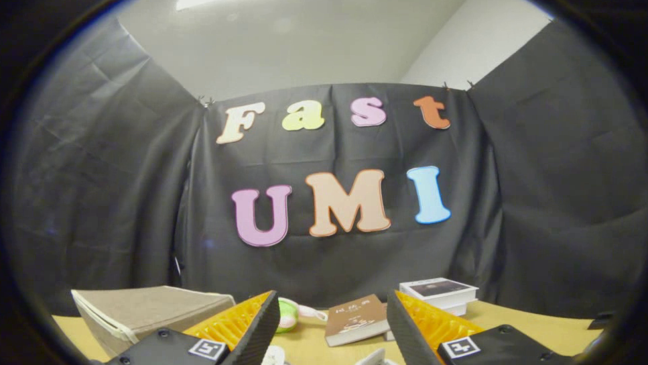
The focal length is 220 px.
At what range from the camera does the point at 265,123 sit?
1.234 metres

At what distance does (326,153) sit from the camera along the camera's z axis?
3.654ft

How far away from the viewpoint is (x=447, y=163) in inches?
41.62

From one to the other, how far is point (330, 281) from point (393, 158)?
758 millimetres

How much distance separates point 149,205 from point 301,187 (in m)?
0.835

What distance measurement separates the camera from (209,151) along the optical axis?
3.866 ft

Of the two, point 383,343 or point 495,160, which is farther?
point 495,160

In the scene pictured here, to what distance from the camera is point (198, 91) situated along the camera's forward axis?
1.476 metres

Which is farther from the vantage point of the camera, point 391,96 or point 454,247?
point 391,96

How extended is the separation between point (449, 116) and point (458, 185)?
565 millimetres

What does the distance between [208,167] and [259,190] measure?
0.379 meters

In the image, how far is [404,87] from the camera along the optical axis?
131.7 cm

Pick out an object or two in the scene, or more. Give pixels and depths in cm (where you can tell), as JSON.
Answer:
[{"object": "thin book", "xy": [357, 320], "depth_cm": 43.7}, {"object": "flat lid", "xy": [149, 311]}]

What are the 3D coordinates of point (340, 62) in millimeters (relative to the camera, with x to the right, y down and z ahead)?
(116, -1168, 1581)

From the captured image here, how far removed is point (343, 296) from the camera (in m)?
0.855

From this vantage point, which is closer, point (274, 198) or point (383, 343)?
point (383, 343)

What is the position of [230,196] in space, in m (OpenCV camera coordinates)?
(-0.485, 0.070, 1.071)

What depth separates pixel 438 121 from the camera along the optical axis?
1.177 m
